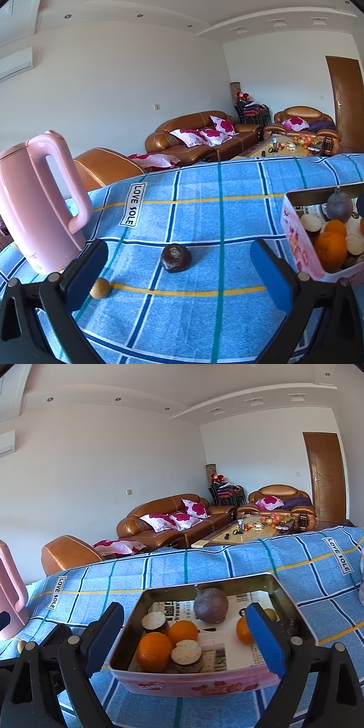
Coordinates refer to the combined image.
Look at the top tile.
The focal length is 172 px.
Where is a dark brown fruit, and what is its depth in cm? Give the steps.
Position in the image: (175, 258)
Edge pixels: (160, 258), (192, 258)
Span in the image = 192 - 160 = 32 px
Real span ~ 3.8 cm
Distance = focal length * real span / span in the image = 172 * 3.8 / 32 = 20.4 cm
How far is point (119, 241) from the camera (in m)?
0.26
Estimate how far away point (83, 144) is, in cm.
188.0
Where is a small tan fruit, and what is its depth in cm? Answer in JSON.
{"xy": [100, 288], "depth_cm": 16.6}
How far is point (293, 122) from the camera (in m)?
2.51
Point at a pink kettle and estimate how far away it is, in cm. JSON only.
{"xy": [35, 202], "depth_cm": 19.1}
